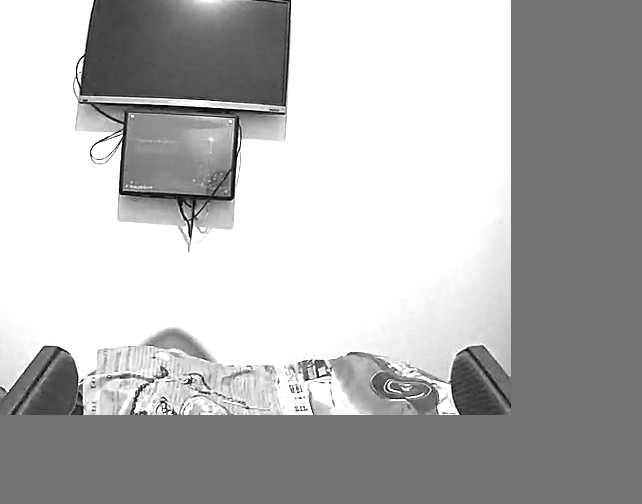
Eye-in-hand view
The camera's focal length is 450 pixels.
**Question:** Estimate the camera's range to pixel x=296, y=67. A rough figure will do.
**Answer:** 1.6 meters.

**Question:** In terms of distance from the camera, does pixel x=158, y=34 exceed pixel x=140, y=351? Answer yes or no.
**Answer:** Yes.

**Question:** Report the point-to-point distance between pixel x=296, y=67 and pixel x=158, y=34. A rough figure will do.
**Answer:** 0.5 meters.

